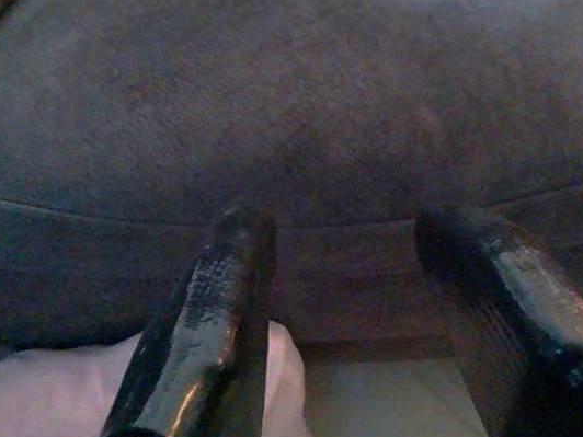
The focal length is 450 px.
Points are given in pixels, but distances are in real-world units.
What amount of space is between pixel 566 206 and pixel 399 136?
0.118 metres

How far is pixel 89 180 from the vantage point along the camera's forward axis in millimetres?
267

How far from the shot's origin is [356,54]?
292 mm

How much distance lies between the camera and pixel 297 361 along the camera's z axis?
33.8cm

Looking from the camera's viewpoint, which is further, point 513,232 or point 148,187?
point 148,187

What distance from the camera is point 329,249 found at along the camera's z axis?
0.935 feet

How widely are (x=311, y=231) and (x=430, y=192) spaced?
0.255 ft

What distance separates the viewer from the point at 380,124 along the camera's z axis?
0.274 m

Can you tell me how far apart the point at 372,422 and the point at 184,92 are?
49.2 cm

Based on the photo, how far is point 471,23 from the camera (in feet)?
1.012

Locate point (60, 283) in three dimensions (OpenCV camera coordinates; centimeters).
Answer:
(-15.3, 4.3, 29.9)

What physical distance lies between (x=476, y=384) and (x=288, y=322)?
10.55 inches

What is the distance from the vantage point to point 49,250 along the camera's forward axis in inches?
11.10

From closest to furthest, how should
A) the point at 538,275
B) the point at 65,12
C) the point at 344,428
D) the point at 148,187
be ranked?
the point at 538,275, the point at 148,187, the point at 65,12, the point at 344,428

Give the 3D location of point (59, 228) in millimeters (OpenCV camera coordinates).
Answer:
(-140, 6, 274)

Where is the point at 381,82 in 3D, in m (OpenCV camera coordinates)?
(0.058, -0.087, 0.283)

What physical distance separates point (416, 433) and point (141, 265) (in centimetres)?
45.6

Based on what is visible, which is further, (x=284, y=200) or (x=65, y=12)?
(x=65, y=12)

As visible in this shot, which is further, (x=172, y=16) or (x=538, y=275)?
(x=172, y=16)

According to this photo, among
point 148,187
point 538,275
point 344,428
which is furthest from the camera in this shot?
point 344,428

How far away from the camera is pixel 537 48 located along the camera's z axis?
301 millimetres

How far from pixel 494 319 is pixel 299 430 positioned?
1.214 feet

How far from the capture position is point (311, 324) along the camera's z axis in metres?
0.337
